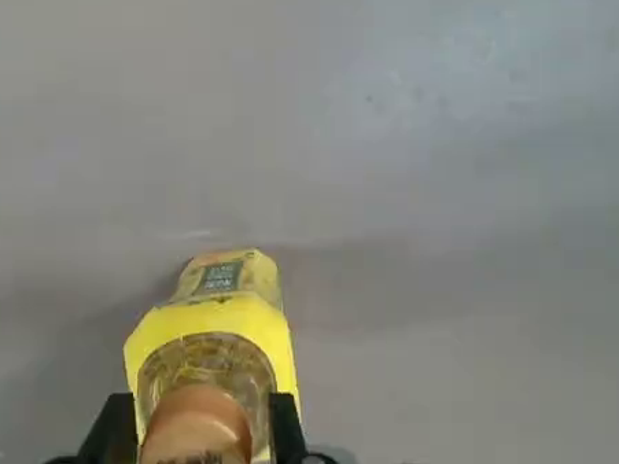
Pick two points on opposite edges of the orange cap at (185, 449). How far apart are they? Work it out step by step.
True span ≈ 2.8 cm
Opposite edges: (144, 444), (250, 457)
Span in pixels = √((250 - 144)² + (457 - 444)²) = 107 px
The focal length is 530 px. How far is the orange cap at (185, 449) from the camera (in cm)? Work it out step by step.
Depth = focal length × true span / span in pixels = 530 × 2.8 / 107 = 13.9 cm
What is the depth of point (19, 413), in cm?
37.0
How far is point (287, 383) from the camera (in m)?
0.186
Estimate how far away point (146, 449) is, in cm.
13.8
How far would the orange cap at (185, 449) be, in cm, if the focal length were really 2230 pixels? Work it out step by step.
Depth = focal length × true span / span in pixels = 2230 × 2.8 / 107 = 58.4 cm
